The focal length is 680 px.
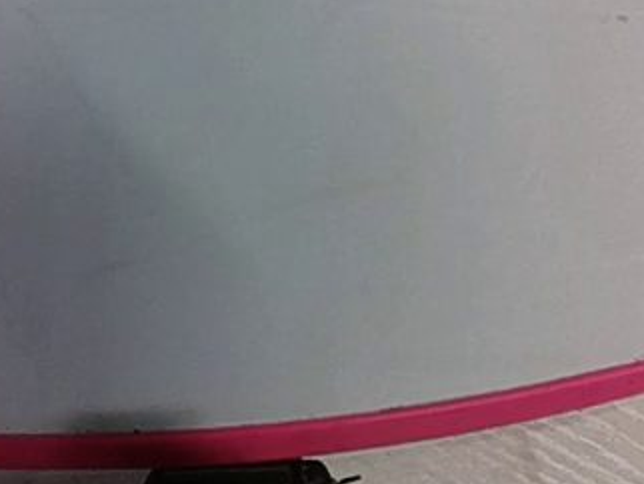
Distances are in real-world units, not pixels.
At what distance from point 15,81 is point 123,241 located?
3.9cm

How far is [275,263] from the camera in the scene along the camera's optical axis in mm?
115

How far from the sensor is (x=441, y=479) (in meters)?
0.103

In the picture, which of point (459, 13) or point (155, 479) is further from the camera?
point (459, 13)

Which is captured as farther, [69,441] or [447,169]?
[447,169]

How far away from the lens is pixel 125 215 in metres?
0.115

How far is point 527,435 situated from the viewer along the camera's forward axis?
10.7 centimetres

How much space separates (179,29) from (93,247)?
0.045 meters

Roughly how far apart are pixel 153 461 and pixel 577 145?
0.095m

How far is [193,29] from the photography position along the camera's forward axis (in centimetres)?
12.3

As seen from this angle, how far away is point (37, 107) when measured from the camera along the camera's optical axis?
0.117 meters

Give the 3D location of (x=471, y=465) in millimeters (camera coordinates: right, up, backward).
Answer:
(24, -36, -104)

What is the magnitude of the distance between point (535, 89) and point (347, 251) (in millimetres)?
50

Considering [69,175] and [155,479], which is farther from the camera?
[69,175]

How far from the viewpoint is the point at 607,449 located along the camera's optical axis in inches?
4.19

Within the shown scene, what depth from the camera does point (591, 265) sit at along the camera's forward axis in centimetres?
12.1

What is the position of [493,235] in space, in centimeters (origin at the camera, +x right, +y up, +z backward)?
(3.1, 0.1, -12.0)

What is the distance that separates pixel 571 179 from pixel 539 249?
0.052 feet

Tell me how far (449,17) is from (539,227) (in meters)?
0.045

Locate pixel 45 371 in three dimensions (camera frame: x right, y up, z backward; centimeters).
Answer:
(-4.5, -2.2, -10.6)

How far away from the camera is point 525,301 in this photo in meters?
0.118
